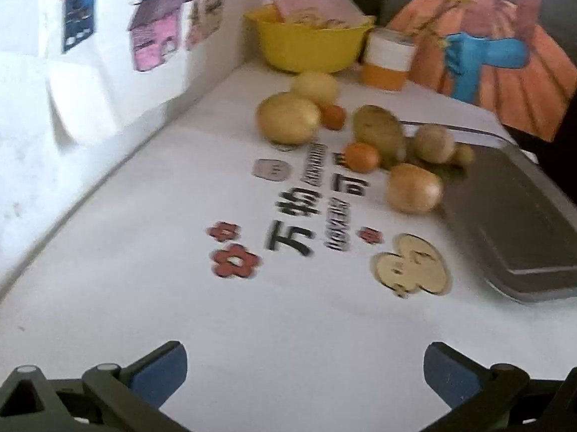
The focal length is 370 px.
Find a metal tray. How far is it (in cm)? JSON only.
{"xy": [531, 243], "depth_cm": 30.4}
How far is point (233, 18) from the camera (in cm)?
46.1
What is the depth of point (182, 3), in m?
0.276
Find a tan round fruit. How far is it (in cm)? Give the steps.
Location: (290, 119)
Endpoints: (256, 118), (320, 118)
Span in the image = 320 - 256 = 64 px
Real span ≈ 6.2 cm
Distance = focal length * real span / span in the image = 370 * 6.2 / 64 = 35.8 cm
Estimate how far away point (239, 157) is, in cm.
32.8
